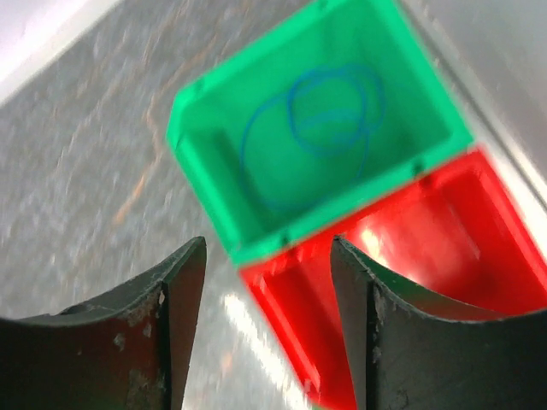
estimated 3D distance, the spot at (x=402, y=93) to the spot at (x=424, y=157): 6 centimetres
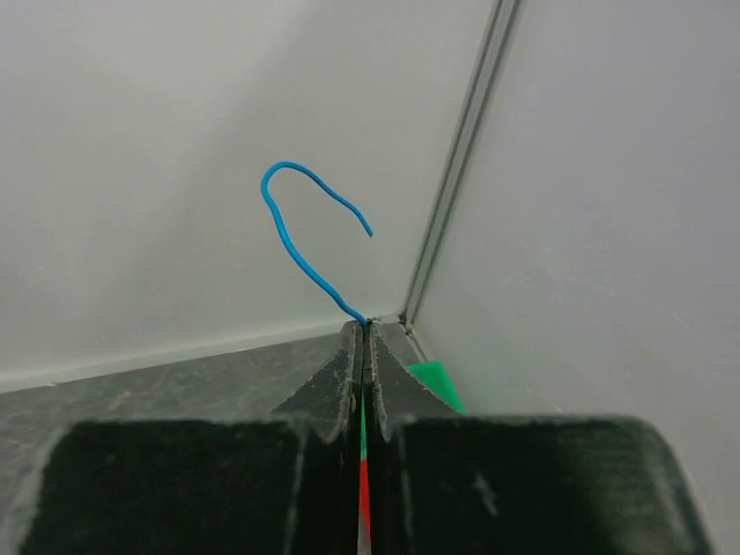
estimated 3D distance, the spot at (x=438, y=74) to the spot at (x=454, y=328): 42 centimetres
